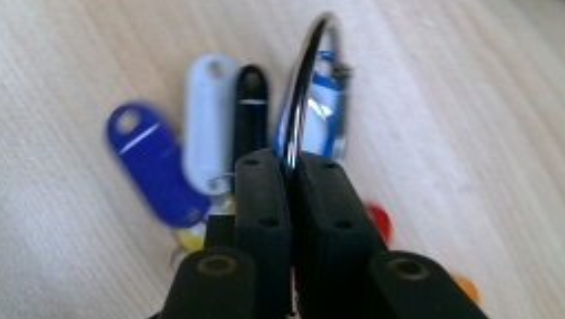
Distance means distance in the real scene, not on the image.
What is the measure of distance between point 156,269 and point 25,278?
45 mm

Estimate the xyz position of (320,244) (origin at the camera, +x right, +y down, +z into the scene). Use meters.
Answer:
(0.006, 0.014, 0.080)

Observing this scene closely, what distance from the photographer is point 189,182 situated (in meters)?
0.16

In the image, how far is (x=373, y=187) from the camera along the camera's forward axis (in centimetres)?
18.9

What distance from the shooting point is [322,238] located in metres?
0.08

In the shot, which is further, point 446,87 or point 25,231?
point 446,87

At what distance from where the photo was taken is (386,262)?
0.248 feet

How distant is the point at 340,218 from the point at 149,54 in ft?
0.35

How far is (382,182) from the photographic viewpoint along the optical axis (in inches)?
7.47

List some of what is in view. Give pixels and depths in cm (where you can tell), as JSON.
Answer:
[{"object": "slim black tag", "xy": [253, 109], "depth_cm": 15.8}, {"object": "large silver metal key ring", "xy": [309, 76]}, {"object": "white tag", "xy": [207, 120], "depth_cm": 15.7}, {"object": "dark blue oval tag", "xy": [156, 162], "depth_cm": 15.7}]

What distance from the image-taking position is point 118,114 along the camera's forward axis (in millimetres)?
159

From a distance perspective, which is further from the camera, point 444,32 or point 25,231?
point 444,32

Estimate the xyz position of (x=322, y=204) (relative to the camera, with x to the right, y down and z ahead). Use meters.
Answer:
(0.007, 0.008, 0.089)

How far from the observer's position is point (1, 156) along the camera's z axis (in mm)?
155

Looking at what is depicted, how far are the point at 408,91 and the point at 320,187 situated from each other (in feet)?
0.35

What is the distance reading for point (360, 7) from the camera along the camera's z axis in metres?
0.18

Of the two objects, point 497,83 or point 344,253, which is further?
point 497,83

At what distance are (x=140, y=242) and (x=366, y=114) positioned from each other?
0.10 metres
